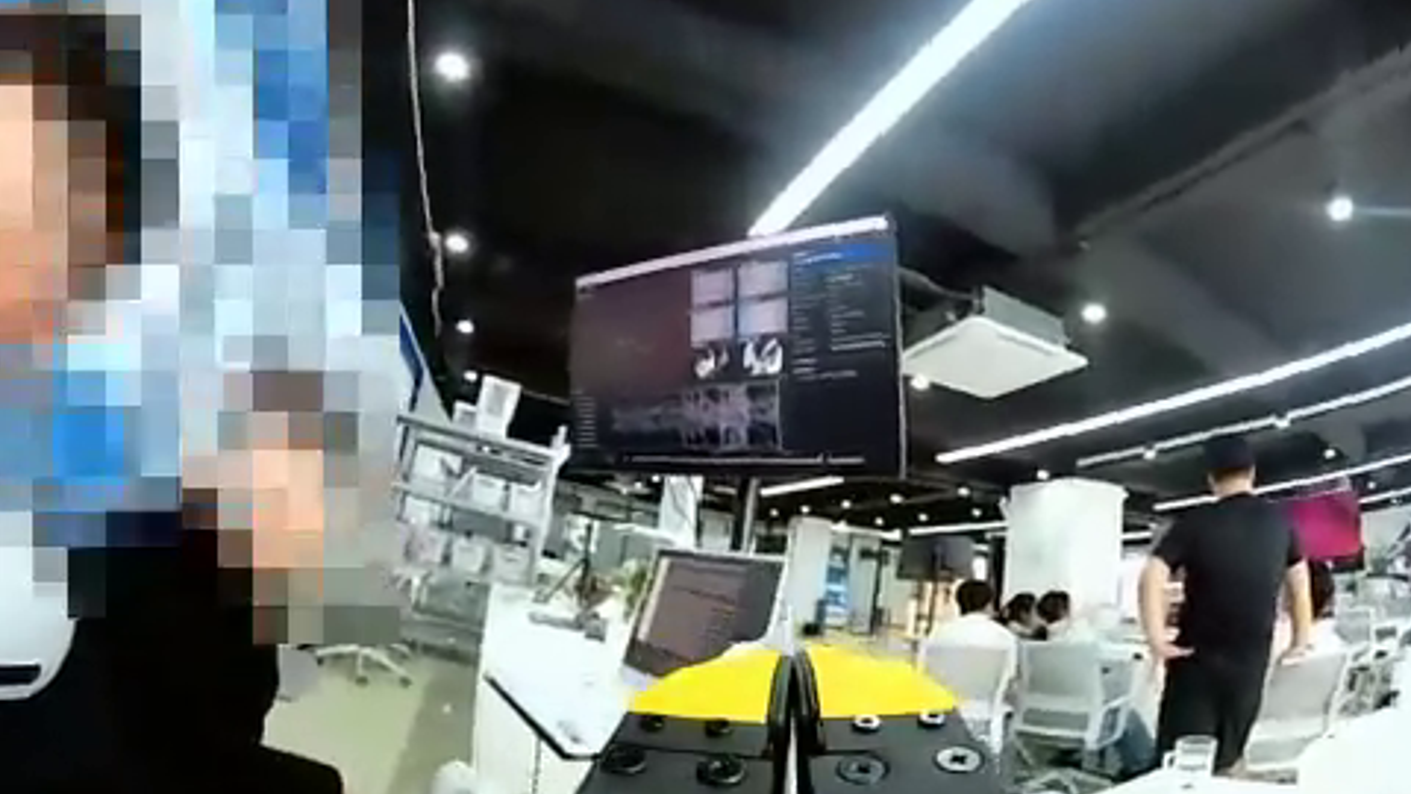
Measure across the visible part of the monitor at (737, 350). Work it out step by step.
Actual size: about 33.5 cm
Edges: (737, 245), (737, 471)
Size in pixels = 471 - 245 = 226 px
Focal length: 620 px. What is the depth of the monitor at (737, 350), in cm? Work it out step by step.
Distance = focal length * actual size / size in pixels = 620 * 33.5 / 226 = 91.9 cm
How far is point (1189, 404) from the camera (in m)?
4.265
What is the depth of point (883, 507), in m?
5.183
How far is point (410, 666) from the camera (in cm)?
310.3
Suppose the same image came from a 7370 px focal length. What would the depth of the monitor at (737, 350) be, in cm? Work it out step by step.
Distance = focal length * actual size / size in pixels = 7370 * 33.5 / 226 = 1092.5 cm
